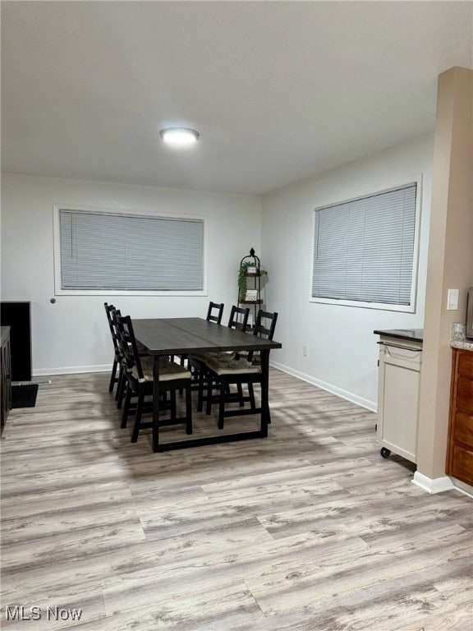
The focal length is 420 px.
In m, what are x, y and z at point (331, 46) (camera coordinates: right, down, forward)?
(0.51, -1.44, 2.25)

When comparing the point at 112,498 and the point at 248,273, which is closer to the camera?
the point at 112,498

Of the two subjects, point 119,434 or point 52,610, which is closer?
point 52,610

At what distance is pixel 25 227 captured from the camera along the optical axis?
5.30 meters

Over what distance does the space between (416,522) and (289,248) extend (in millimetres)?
4017

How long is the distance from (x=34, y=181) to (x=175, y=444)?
397 centimetres

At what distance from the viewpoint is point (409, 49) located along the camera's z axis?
2283 mm

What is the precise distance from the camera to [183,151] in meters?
4.16

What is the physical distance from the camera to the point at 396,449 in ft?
9.69

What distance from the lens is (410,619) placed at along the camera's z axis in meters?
1.63

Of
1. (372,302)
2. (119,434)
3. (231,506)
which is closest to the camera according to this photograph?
(231,506)

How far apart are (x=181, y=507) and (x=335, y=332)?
2932 mm

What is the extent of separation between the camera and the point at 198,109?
3119mm

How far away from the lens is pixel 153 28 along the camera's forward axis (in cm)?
209

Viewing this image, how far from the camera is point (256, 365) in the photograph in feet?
12.8

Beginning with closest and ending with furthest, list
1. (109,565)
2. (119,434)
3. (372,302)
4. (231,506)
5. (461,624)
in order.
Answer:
(461,624) → (109,565) → (231,506) → (119,434) → (372,302)

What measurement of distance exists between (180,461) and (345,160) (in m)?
3.39

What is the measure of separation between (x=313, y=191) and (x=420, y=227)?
1809 millimetres

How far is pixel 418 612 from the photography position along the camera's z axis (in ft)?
5.46

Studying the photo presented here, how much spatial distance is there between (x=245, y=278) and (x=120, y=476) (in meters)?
3.93

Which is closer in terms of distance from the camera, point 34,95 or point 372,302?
point 34,95

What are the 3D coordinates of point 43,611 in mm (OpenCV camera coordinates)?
(-753, 1157, 1646)

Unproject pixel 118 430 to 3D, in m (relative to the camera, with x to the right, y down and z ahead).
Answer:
(-1.00, 0.97, 3.57)
